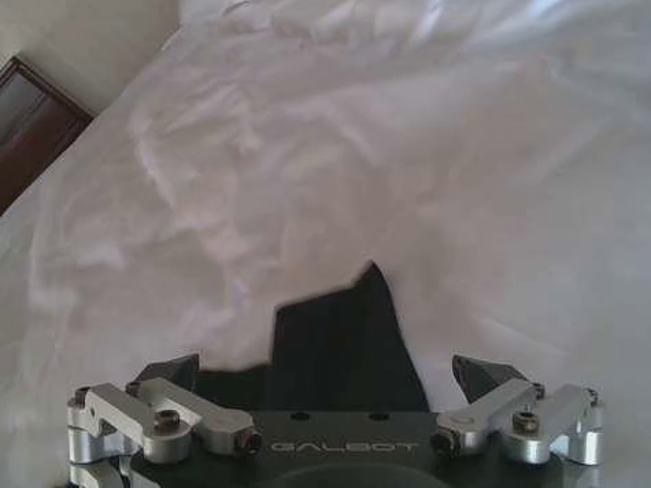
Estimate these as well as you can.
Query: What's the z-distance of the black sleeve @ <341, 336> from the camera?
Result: It's 30.8 cm away.
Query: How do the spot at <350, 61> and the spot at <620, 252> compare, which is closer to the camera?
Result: The nearer one is the spot at <620, 252>.
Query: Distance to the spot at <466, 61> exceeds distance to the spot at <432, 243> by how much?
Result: Around 9.6 cm, I think.
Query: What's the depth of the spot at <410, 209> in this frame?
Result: Its depth is about 34.3 cm.
